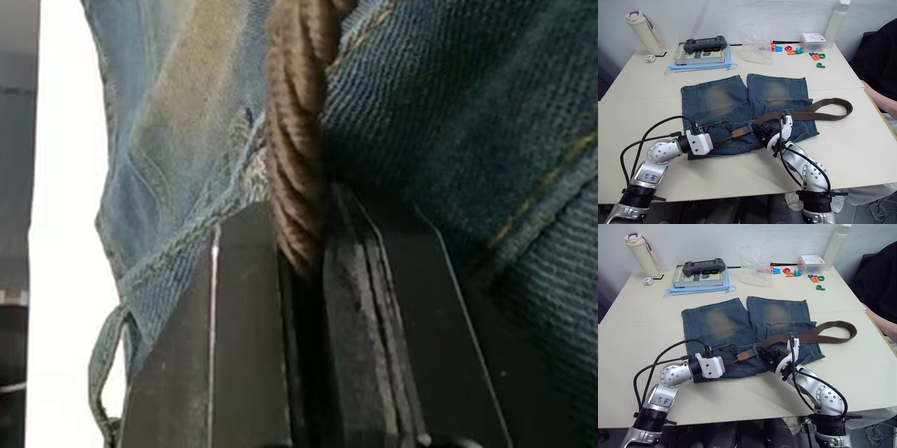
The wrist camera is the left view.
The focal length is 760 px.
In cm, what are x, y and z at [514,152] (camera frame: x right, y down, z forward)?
(2.6, -0.9, 9.0)

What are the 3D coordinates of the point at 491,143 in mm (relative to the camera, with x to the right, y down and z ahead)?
(24, -10, 93)

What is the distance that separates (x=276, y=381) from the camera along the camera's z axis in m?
0.062

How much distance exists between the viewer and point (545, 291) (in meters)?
0.087

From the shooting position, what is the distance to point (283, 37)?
2.90 inches

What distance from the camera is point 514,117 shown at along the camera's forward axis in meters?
0.090

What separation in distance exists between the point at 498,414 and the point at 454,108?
0.048 meters

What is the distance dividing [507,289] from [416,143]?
0.076 ft

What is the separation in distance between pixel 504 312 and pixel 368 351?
0.032 metres

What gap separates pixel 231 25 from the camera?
0.676 ft

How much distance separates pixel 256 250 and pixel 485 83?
0.040m

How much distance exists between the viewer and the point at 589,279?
0.082m

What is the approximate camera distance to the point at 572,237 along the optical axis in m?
0.084

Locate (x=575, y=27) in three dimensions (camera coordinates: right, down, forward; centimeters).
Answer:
(3.1, -2.2, 8.3)

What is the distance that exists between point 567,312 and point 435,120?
30 millimetres

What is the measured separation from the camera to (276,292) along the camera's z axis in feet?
0.225

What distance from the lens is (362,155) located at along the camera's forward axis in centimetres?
10.3
